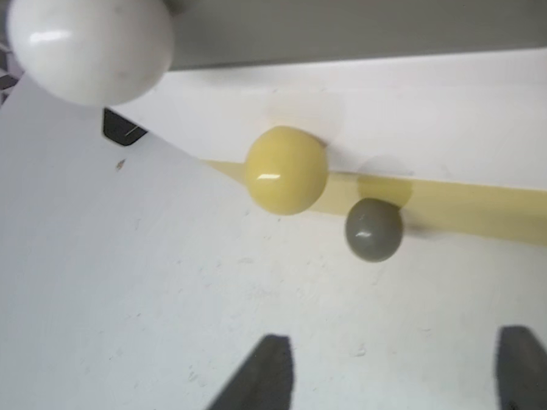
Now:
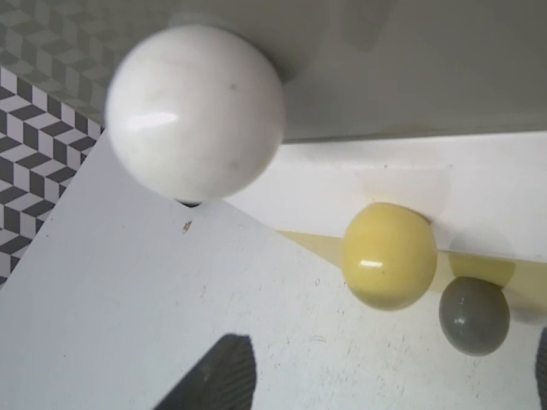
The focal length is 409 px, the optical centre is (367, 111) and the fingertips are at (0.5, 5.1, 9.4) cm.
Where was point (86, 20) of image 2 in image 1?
out of view
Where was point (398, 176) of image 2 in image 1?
[287, 101]
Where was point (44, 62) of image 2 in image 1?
out of view
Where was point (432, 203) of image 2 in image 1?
[325, 128]
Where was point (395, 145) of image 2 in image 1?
[277, 71]
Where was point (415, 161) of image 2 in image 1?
[297, 86]
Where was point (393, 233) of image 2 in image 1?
[289, 151]
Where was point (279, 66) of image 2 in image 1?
out of view
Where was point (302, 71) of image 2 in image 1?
[192, 5]
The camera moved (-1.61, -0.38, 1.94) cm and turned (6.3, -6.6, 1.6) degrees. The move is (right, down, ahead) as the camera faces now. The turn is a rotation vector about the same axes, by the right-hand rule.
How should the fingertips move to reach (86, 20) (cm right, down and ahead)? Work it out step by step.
In image 1: out of view, so can't triangulate
Depth by eye ≈ 8.3 cm
Right of the camera ≈ -5.8 cm
Down from the camera ≈ -1.7 cm
Offset = (right, down, depth) - fingertips = (-5.8, -1.7, 8.3) - (0.5, 5.1, 9.4) = (-6.3, -6.8, -1.1) cm
Between the fingers? no
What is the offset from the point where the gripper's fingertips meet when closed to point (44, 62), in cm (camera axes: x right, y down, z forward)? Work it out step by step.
In image 1: out of view, so can't triangulate
Depth by eye ≈ 10.7 cm
Right of the camera = (x - centre x) × depth / focal length = (44 - 367) × 10.7 / 409 = -8.5 cm
Down from the camera = (y - centre y) × depth / focal length = (62 - 111) × 10.7 / 409 = -1.3 cm
Offset = (right, down, depth) - fingertips = (-8.5, -1.3, 10.7) - (0.5, 5.1, 9.4) = (-9.0, -6.4, 1.3) cm
Between the fingers? no
